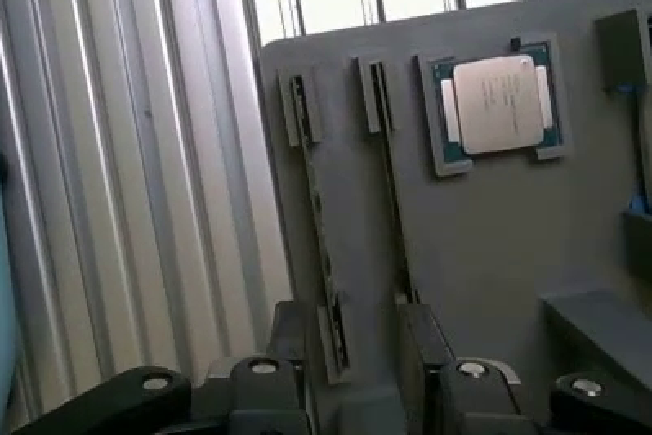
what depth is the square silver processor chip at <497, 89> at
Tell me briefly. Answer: Maybe 29.2 centimetres.
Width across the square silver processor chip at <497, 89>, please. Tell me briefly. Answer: Around 3.8 centimetres, I'd say.
